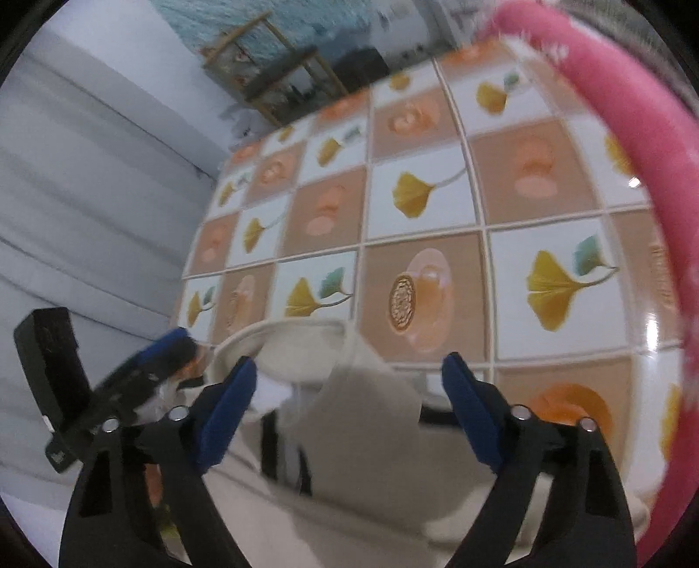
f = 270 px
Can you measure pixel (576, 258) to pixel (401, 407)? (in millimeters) ~149 mm
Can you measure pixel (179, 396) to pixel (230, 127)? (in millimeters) ~1725 mm
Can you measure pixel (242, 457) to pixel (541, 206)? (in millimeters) ~311 mm
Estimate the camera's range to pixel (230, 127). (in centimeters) It's 139.8 cm away.
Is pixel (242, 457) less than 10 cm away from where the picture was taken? no
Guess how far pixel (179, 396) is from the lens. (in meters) Estimated at 0.268 m.
